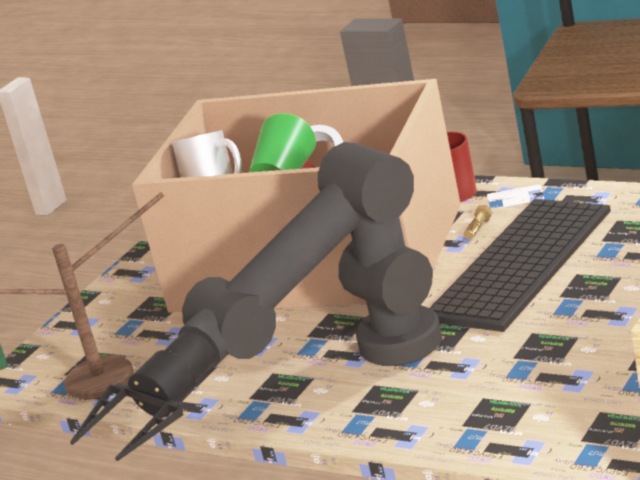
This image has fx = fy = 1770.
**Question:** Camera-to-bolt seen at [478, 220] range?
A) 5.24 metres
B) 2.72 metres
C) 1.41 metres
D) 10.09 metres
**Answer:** B) 2.72 metres

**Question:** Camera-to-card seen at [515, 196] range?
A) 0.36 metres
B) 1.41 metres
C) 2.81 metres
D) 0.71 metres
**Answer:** C) 2.81 metres

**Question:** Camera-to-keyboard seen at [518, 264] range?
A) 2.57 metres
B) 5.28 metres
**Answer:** A) 2.57 metres

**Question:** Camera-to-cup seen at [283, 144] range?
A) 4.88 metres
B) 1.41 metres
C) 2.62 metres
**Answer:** C) 2.62 metres

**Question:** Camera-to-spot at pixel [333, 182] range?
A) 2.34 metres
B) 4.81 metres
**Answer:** A) 2.34 metres

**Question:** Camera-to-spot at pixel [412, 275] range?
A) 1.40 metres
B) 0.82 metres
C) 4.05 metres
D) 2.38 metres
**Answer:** D) 2.38 metres

